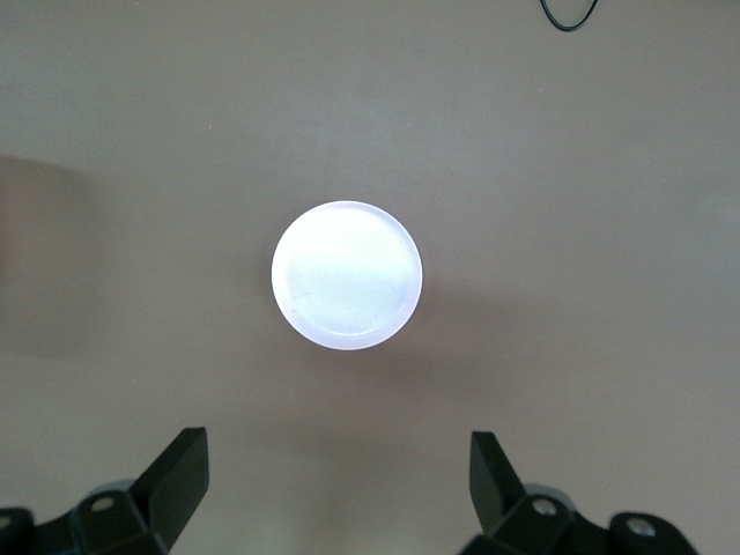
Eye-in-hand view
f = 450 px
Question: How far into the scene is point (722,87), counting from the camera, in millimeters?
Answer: Around 518 mm.

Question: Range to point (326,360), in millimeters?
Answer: Close to 585 mm.

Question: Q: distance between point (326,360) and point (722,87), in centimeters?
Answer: Best guess: 57.6 cm.

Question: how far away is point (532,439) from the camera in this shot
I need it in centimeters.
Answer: 59.1 cm, roughly.

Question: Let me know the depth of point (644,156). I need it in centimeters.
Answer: Estimated at 53.3 cm.

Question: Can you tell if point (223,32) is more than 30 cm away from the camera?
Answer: yep

